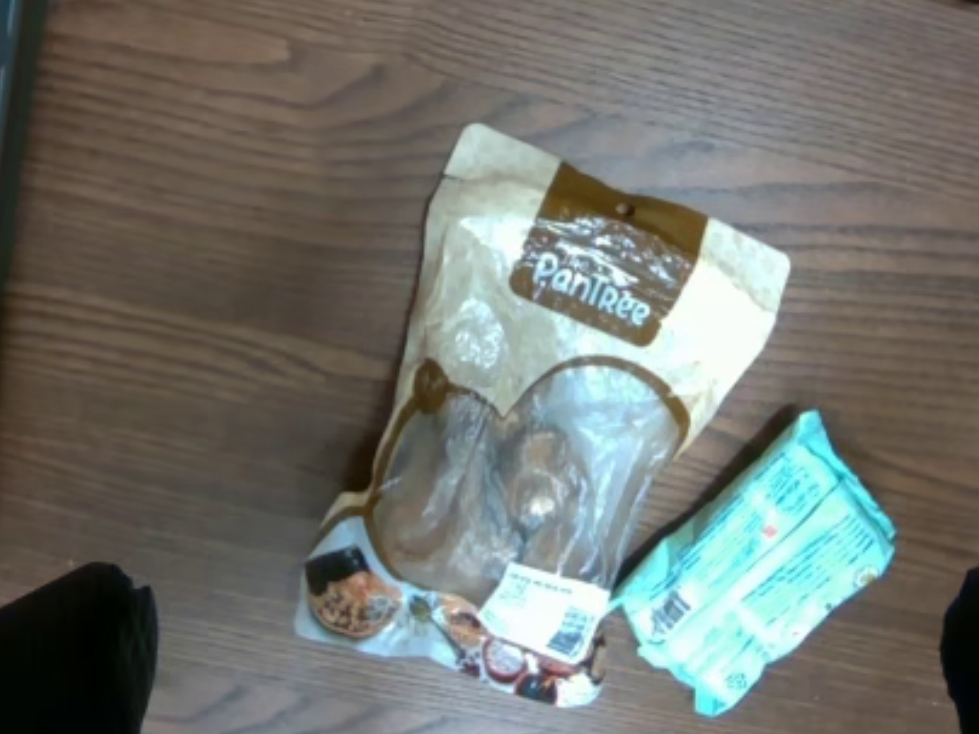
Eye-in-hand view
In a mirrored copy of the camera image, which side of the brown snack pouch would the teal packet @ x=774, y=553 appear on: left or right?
left
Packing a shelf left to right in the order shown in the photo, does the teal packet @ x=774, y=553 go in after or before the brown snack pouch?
after
